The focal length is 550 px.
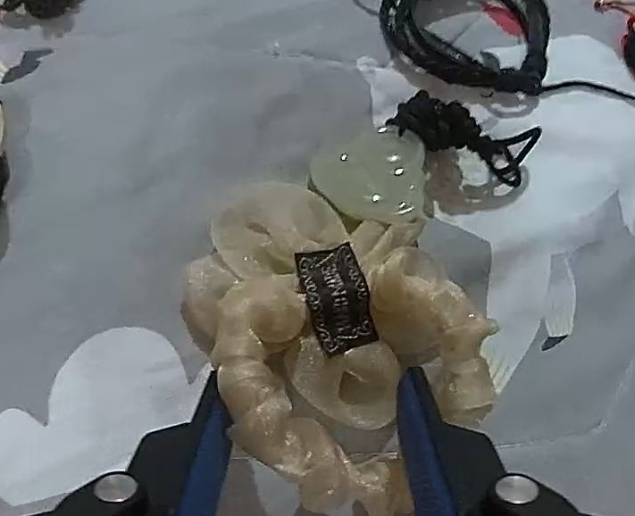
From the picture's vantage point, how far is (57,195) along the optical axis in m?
0.138

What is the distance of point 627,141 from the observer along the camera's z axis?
0.190m

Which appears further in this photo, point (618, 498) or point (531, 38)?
point (531, 38)

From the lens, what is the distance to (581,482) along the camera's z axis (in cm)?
14.8

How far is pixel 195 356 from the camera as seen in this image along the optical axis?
0.442ft

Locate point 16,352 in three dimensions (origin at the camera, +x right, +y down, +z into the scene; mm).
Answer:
(-77, 24, 125)

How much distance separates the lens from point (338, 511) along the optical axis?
0.431 ft

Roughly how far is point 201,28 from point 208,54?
0.035ft

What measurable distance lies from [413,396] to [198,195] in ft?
0.256

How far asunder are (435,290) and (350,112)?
0.067 m

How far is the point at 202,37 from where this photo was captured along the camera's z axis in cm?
16.1

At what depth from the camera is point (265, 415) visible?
0.337ft

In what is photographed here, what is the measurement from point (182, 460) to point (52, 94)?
0.116m

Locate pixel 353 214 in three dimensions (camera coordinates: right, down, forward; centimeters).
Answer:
(0.9, -1.2, 14.6)

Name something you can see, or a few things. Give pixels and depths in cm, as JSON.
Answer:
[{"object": "grey bed cover", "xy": [134, 127], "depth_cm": 14.8}, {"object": "cream scrunchie", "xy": [335, 342], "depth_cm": 12.8}]

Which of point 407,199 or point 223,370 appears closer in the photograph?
point 223,370

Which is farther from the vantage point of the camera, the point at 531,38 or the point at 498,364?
the point at 531,38

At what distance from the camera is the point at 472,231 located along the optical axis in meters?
0.161
